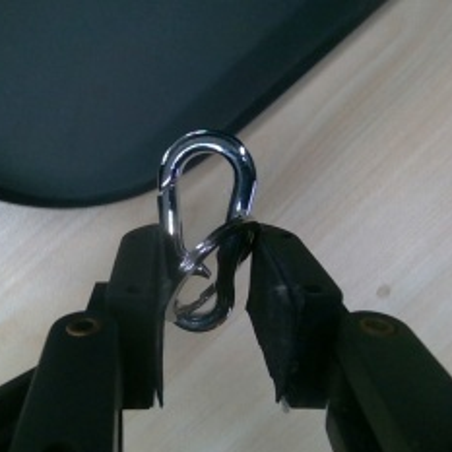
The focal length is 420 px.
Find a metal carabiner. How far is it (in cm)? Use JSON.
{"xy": [202, 142], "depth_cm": 9.6}
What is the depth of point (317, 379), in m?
0.079
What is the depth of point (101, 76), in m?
0.162
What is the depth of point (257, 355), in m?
0.187
